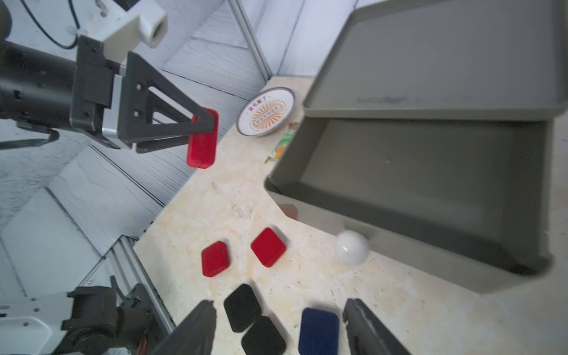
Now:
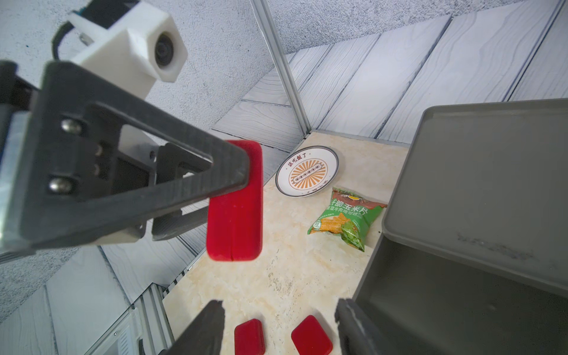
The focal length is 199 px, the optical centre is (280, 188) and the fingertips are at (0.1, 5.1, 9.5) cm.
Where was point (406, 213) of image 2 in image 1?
[326, 95]
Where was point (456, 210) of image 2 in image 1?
[362, 82]
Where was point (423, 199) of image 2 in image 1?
[340, 81]
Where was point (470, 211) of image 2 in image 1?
[371, 81]
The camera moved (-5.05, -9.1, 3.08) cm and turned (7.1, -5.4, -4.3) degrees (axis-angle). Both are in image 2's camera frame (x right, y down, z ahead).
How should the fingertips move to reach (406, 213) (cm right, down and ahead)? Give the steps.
Match in image 1: (326, 95)
Lens distortion: small, but non-square pixels can throw off triangulation
Depth ≈ 20.2 cm
Right of the camera ≈ 12.8 cm
Down from the camera ≈ 2.3 cm
Offset = (right, down, depth) - fingertips = (12.8, 2.3, 20.2) - (0.1, 5.1, 9.5) = (12.7, -2.8, 10.7) cm
Would closing now pinch that exact spot? no
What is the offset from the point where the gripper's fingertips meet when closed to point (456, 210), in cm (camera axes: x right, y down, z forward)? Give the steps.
Match in image 1: (362, 82)
Lens distortion: small, but non-square pixels can throw off triangulation
Depth ≈ 18.5 cm
Right of the camera ≈ 16.4 cm
Down from the camera ≈ 1.8 cm
Offset = (right, down, depth) - fingertips = (16.4, 1.8, 18.5) - (0.1, 5.1, 9.5) = (16.3, -3.3, 9.0) cm
Would closing now pinch that exact spot? no
